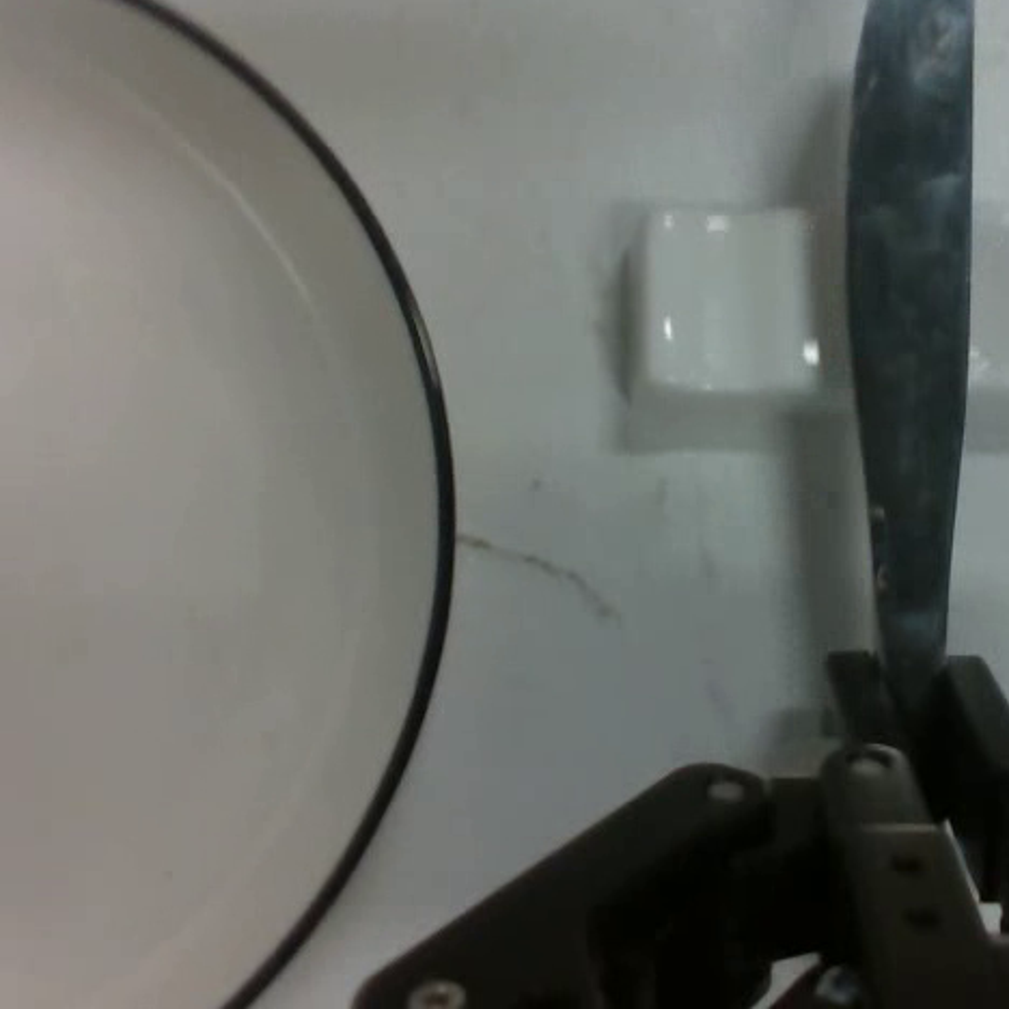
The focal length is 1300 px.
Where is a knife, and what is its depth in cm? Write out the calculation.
Location: (910, 361)
Edges: (850, 324), (969, 325)
Size in the image = sqrt((969 - 850)^2 + (325 - 324)^2) = 119 px
Real size ≈ 1.6 cm
Distance = focal length * real size / size in the image = 1300 * 1.6 / 119 = 17.5 cm
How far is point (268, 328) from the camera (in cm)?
21.2
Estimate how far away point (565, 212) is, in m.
0.222
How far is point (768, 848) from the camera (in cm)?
13.3
